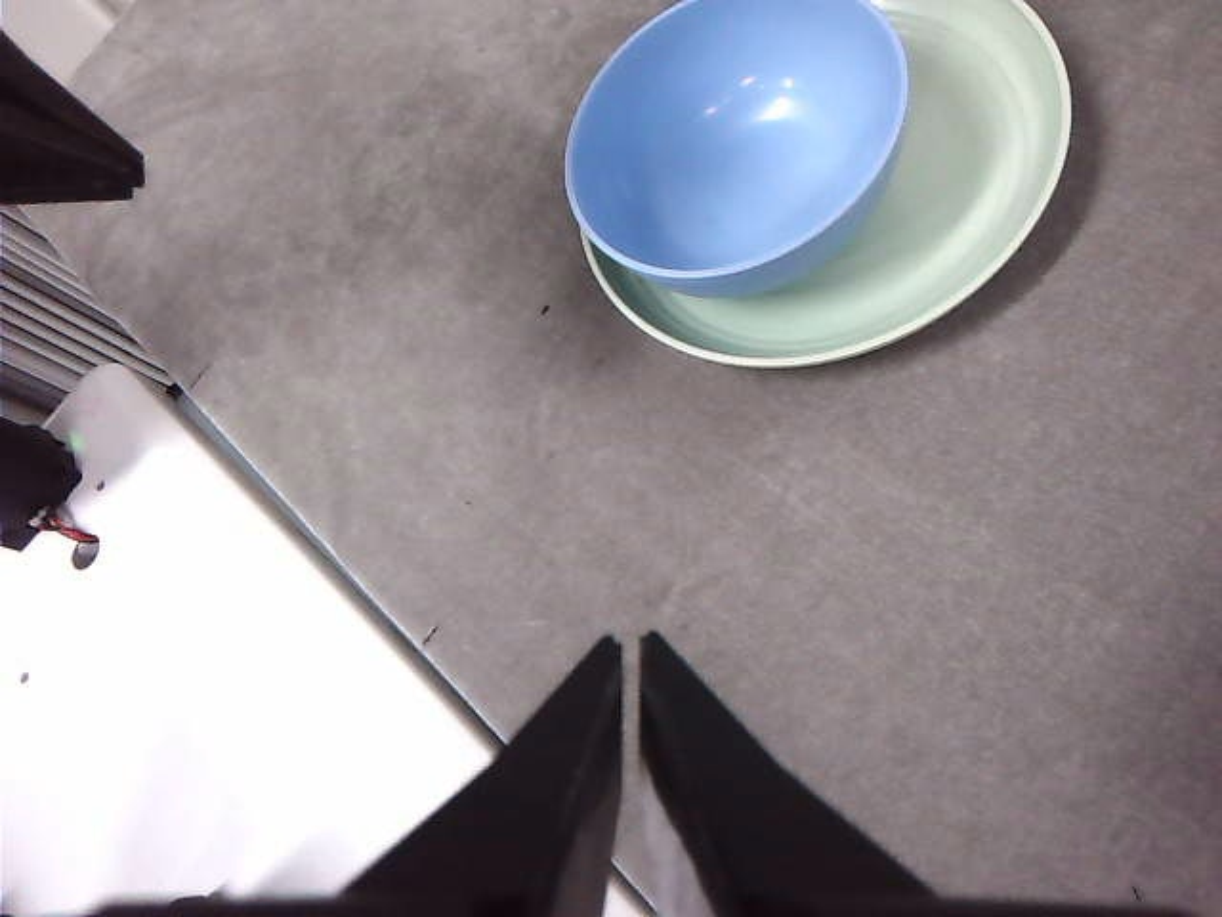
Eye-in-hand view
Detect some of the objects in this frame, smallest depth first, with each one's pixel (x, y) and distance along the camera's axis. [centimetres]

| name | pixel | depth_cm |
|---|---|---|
| light green plate | [986, 140] | 35.2 |
| blue bowl | [728, 148] | 39.1 |

